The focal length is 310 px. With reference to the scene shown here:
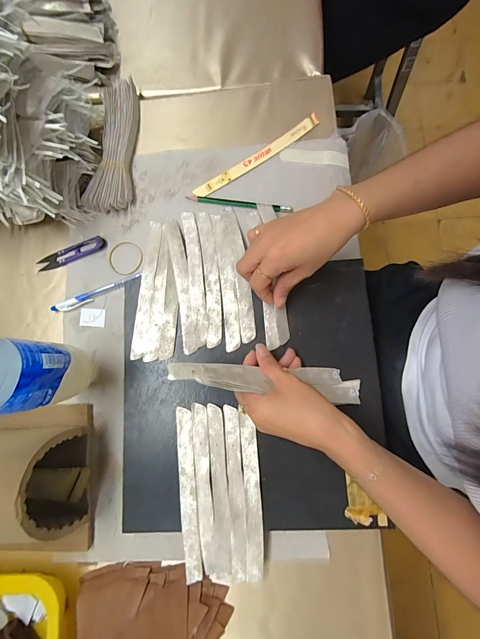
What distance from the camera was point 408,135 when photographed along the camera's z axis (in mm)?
1309

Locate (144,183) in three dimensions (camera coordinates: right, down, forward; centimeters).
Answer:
(-13.7, -19.5, 44.7)

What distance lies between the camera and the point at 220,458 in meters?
0.357

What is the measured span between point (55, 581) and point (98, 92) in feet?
2.181

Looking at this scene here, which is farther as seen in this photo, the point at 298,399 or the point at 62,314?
the point at 62,314

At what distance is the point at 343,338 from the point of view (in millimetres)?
377

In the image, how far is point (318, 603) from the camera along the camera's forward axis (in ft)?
1.174

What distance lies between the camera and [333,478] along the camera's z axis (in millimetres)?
349

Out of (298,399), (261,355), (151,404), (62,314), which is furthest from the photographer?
(62,314)

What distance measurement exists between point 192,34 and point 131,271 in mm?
397

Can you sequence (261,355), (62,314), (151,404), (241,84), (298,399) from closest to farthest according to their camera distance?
1. (298,399)
2. (261,355)
3. (151,404)
4. (62,314)
5. (241,84)

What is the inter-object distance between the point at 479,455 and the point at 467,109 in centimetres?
156.8

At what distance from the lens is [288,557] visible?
0.364m

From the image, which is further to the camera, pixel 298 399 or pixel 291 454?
pixel 291 454

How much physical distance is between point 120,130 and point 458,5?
2.481ft

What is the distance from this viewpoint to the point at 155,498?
1.187 ft

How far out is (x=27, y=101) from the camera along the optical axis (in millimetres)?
360

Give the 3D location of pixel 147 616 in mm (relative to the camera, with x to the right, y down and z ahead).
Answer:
(-101, 324, 338)

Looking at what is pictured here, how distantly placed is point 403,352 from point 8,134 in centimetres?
51.7

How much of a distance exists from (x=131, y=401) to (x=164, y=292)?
0.139 m

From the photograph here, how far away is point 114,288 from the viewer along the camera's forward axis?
0.423 metres

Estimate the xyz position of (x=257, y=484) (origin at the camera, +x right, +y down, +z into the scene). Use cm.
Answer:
(2.0, 18.6, 35.1)
